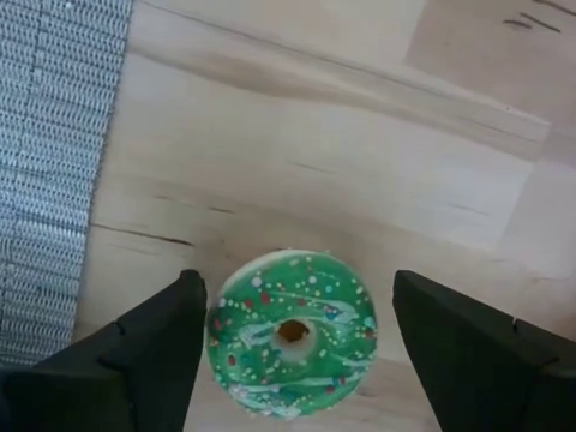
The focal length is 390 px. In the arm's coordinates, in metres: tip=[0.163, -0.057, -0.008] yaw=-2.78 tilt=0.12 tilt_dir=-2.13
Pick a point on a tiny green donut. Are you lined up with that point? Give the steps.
Tiny green donut: at (291, 317)
Spot straight below the gripper: (301, 284)
Gap right in the picture ≈ -0.004 m
Gap up in the picture ≈ -0.005 m
Picture right, in the arm's axes = (cos(yaw), sin(yaw)) = (cos(-2.78), sin(-2.78)) = (-0.935, -0.354)
Picture up, in the arm's axes = (-sin(yaw), cos(yaw)) = (0.354, -0.935)
Move = gap right · picture right + gap up · picture up = -0.004 · (-0.935, -0.354) + (-0.005) · (0.354, -0.935) = (0.002, 0.006) m
Goal = tip + move = (0.163, -0.057) + (0.002, 0.006) = (0.165, -0.051) m
Length of the move = √(0.002² + 0.006²) = 0.006 m
Lined up (within 0.02 m)? 0.006 < 0.02, so yes
